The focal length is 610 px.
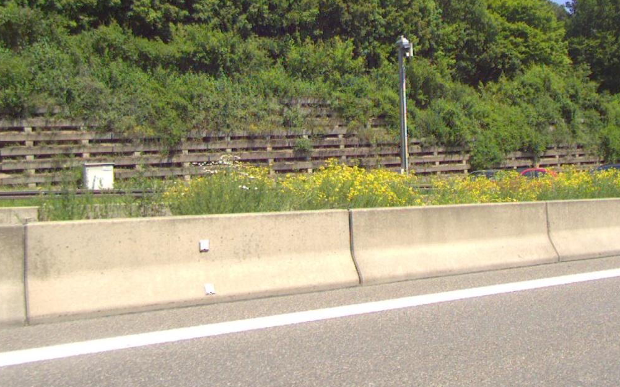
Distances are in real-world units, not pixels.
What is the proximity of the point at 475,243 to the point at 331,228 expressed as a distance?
2.33 meters

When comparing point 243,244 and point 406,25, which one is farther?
point 406,25

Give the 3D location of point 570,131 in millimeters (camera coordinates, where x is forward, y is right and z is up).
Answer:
(46890, 19632, 4561)

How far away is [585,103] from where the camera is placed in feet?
163

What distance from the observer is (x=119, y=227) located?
18.7 feet

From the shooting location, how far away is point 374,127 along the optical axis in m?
36.9

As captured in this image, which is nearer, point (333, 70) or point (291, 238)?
point (291, 238)

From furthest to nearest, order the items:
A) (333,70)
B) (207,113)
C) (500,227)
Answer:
(333,70) > (207,113) > (500,227)

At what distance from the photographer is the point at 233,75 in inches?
1293

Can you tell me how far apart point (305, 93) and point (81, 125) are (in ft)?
42.0

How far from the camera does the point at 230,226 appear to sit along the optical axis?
6275 millimetres

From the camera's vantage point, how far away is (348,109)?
3572 centimetres

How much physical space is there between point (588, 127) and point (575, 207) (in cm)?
4254

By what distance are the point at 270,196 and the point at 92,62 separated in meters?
24.1

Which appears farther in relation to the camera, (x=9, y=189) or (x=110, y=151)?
(x=110, y=151)

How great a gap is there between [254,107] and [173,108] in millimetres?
4632

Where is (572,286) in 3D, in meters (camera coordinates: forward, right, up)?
(7.10, 2.96, -1.00)

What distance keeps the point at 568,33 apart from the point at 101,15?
46.1 m

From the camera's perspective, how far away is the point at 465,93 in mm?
41541

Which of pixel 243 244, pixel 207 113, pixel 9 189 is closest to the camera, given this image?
pixel 243 244

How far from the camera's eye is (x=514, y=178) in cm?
1024

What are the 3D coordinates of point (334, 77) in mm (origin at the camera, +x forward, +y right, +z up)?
(37030, 1467, 6843)

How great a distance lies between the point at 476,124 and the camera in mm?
41709
